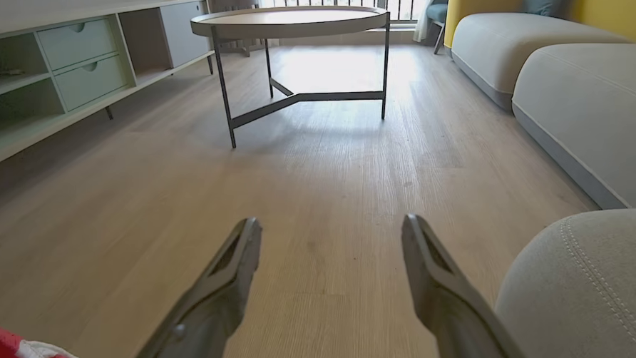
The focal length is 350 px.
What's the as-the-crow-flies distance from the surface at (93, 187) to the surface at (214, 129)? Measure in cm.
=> Around 54.7 cm, point to point.
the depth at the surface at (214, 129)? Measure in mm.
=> I'd estimate 1591 mm.
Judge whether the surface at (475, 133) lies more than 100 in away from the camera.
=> no
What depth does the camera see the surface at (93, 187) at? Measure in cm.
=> The camera is 120.2 cm from the surface at (93, 187).
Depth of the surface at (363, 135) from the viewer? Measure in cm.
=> Roughly 142.8 cm.
